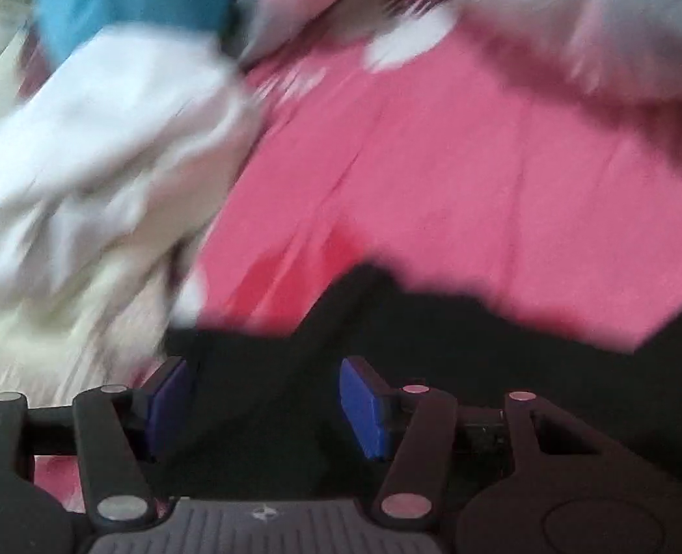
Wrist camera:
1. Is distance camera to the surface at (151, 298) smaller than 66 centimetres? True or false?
true
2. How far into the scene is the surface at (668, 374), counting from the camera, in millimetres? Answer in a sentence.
The z-distance from the camera to the surface at (668, 374) is 181 millimetres.
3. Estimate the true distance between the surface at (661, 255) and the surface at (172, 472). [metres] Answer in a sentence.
The straight-line distance between the surface at (661, 255) and the surface at (172, 472) is 0.323 metres.
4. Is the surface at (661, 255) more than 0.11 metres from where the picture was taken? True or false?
true
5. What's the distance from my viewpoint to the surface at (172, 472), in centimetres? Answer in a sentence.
The surface at (172, 472) sits 30.6 centimetres from the camera.
